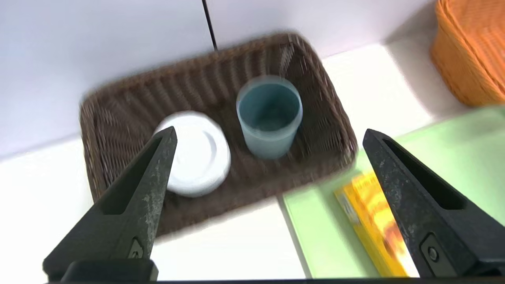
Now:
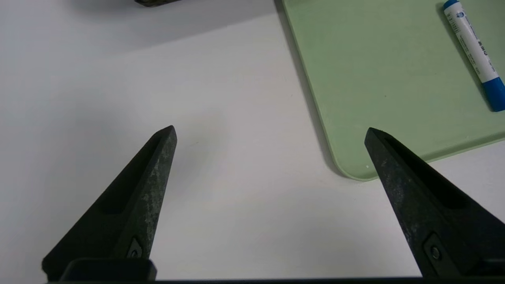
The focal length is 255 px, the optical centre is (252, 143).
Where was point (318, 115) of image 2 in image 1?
out of view
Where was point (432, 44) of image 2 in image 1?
hidden
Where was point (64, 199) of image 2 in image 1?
out of view
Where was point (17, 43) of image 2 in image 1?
[59, 241]
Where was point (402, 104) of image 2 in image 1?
out of view
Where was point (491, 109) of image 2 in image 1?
out of view
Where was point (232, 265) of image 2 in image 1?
out of view
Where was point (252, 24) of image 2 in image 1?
[258, 214]
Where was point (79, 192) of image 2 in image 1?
out of view
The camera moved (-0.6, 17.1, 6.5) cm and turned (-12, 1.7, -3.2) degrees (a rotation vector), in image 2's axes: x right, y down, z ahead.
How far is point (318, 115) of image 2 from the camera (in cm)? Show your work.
In image 1: out of view, so can't triangulate
Depth by eye ≈ 29.9 cm
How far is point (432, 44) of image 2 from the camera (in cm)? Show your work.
In image 1: hidden, so can't triangulate
Depth by eye ≈ 31.0 cm
